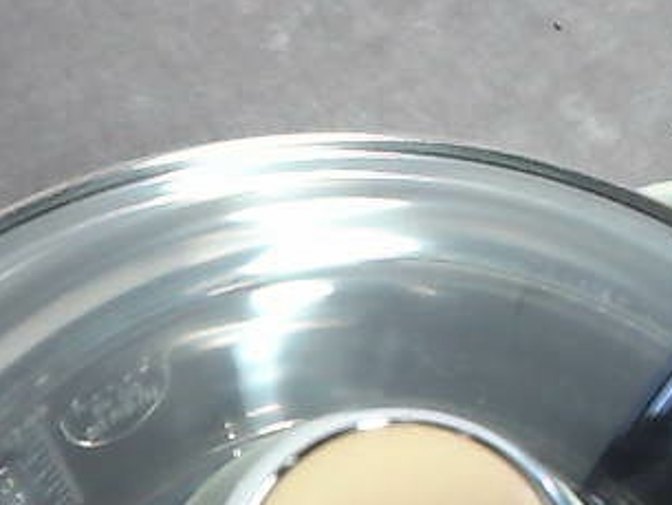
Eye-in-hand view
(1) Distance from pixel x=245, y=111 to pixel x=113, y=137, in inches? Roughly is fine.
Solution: 2 in
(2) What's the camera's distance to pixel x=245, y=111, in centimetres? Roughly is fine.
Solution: 42 cm
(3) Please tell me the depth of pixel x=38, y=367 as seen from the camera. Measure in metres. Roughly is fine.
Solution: 0.20 m
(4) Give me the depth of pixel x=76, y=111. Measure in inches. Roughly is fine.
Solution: 16 in
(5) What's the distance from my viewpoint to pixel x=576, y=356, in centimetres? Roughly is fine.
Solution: 21 cm
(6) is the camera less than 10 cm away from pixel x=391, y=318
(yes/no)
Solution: No
